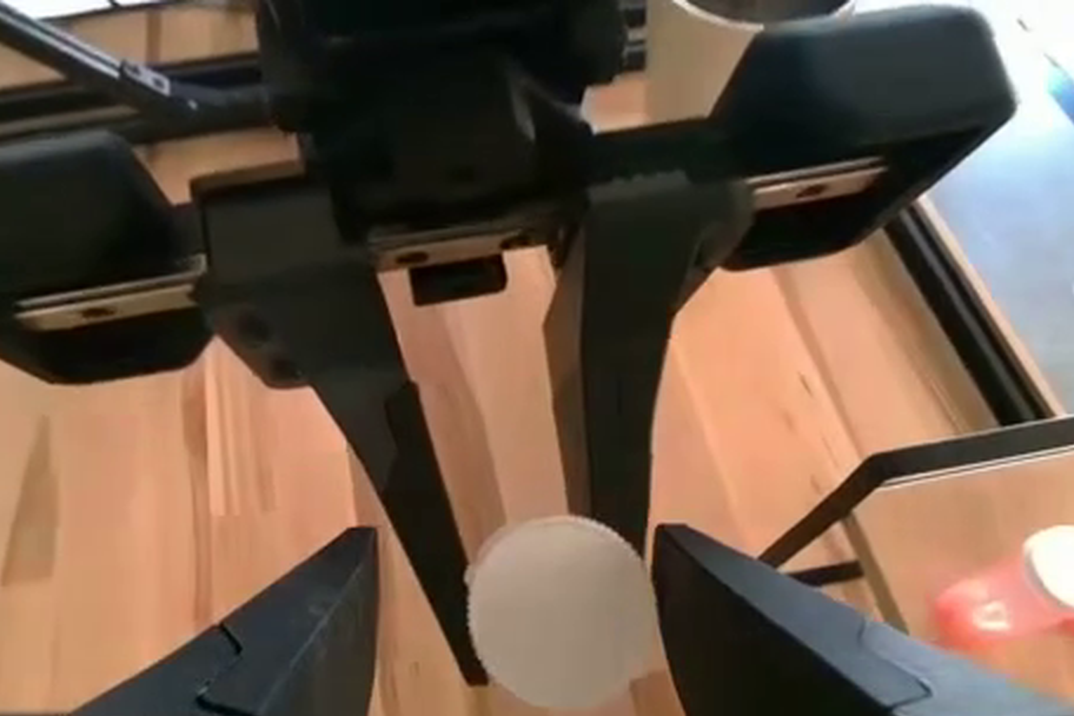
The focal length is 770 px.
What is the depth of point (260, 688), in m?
0.061
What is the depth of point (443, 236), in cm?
14.2
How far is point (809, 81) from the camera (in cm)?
14.1
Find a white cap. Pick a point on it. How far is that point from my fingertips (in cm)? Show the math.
Where the fingertips would meet: pixel (530, 554), depth ≈ 10.9 cm
White cap: pixel (564, 597), depth ≈ 11.3 cm
Forward = object depth − fingertip depth = 11.3 − 10.9 = 0.4 cm
Right of the fingertips ≈ 0.5 cm
Down from the fingertips ≈ 0.7 cm
Distance = √(forward² + right² + down²) = √(0.4² + 0.5² + 0.7²) = 0.9 cm
